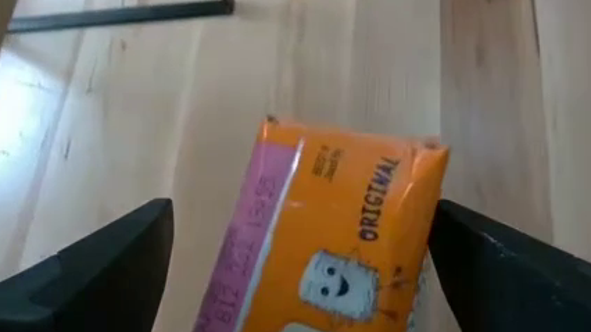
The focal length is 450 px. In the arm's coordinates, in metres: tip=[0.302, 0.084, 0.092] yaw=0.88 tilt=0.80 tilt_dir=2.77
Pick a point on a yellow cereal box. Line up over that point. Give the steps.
Yellow cereal box: at (300, 327)
Where the gripper would land: (306, 221)
Offset right in the picture ≈ 0.002 m
Offset up in the picture ≈ -0.024 m
Picture right, in the arm's axes = (cos(yaw), sin(yaw)) = (cos(0.88), sin(0.88)) = (0.637, 0.771)
Picture up, in the arm's axes = (-sin(yaw), cos(yaw)) = (-0.771, 0.637)
Move = offset right × picture right + offset up × picture up = 0.002 × (0.637, 0.771) + (-0.024) × (-0.771, 0.637) = (0.020, -0.014) m
Goal = tip + move = (0.302, 0.084) + (0.020, -0.014) = (0.322, 0.070) m
Length of the move = √(0.020² + (-0.014)²) = 0.024 m
Already lined up (within 0.02 m)? 0.024 ≥ 0.02, so no
